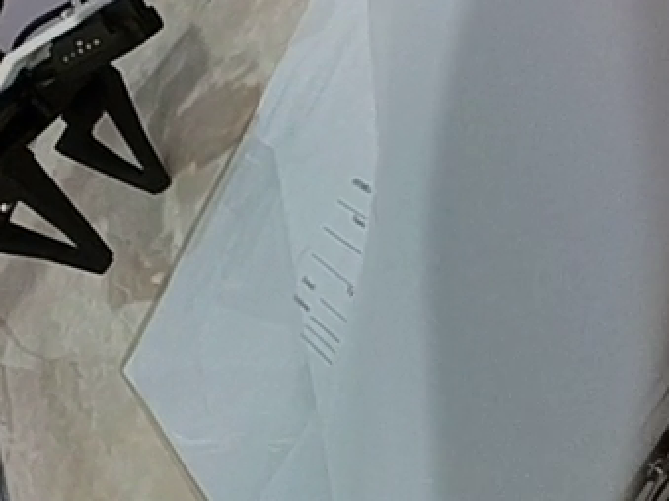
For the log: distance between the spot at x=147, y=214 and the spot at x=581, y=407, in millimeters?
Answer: 298 millimeters
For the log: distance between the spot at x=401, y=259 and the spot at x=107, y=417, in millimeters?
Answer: 225 millimeters
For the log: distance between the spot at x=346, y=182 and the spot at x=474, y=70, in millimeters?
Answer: 75 millimeters
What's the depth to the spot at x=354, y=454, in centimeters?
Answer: 25.2 centimeters
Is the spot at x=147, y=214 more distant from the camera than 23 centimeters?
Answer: yes
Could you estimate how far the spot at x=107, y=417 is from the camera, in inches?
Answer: 15.0 inches
